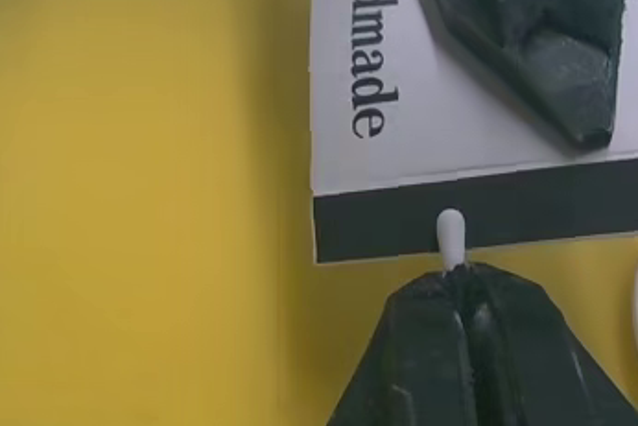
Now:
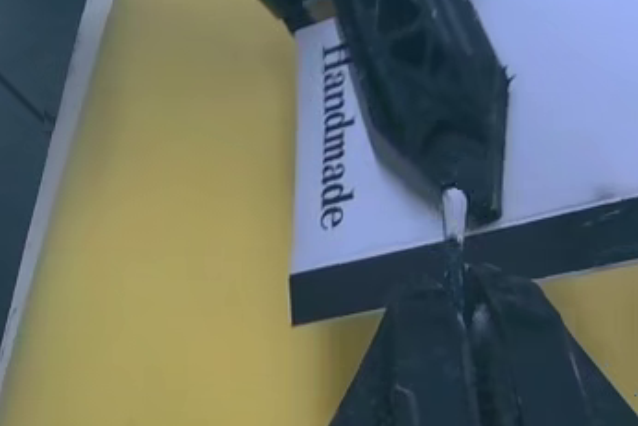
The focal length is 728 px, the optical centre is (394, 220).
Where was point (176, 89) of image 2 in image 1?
out of view
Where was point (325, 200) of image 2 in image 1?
moved
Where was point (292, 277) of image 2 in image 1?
moved
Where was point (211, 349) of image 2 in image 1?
[114, 243]
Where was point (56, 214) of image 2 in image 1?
out of view
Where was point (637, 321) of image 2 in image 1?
[608, 310]
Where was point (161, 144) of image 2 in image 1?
out of view
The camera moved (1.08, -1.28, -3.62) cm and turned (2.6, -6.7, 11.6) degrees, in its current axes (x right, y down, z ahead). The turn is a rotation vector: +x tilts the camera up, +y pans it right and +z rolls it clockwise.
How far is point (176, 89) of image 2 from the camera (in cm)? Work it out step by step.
Match in image 1: out of view, so can't triangulate
Depth by eye ≈ 27.7 cm
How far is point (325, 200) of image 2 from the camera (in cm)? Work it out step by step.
Match in image 1: it moved, so can't triangulate
Depth by eye ≈ 15.7 cm
